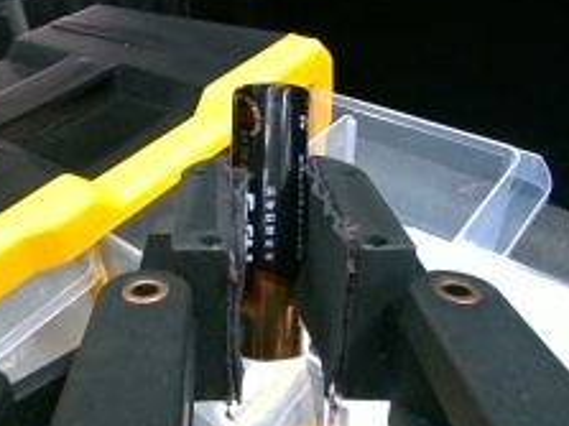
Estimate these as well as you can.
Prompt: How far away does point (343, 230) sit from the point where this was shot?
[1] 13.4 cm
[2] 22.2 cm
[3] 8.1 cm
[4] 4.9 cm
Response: 3

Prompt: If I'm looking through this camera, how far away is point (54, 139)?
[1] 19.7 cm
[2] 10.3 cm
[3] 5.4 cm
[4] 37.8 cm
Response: 1

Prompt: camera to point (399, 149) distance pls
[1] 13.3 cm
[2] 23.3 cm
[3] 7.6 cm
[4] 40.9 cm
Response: 2

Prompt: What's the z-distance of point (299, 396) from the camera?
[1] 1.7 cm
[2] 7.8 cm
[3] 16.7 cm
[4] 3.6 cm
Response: 3

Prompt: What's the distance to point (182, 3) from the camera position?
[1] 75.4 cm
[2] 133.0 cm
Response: 2

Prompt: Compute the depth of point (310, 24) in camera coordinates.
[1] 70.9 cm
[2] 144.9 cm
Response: 2

